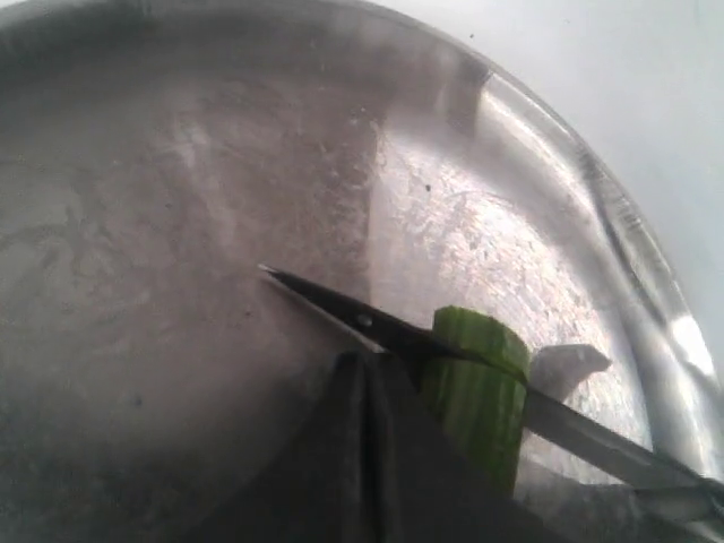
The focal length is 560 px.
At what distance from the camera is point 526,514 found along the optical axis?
6.5 centimetres

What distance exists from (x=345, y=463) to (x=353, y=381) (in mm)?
24

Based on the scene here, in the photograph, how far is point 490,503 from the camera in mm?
66

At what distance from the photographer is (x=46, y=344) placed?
0.316 feet

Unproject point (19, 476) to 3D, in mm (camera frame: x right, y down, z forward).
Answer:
(-54, 37, 90)

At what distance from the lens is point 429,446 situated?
0.081 metres

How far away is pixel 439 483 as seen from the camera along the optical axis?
71mm

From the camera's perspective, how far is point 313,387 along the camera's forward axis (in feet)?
0.395

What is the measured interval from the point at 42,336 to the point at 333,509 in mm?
62

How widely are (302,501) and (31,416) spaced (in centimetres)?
5.4

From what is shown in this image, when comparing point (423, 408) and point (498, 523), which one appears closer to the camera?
point (498, 523)

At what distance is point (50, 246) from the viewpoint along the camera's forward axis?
10.1 centimetres

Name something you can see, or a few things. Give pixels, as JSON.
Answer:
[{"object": "vegetable", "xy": [481, 396]}, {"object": "plate", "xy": [171, 226]}, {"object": "knife", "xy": [341, 316]}]

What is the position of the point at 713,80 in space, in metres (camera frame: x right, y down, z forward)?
(0.181, -0.085, 0.288)

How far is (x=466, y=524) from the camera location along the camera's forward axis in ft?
0.202

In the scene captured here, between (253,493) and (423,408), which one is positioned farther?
(423,408)

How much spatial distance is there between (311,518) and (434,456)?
22 millimetres
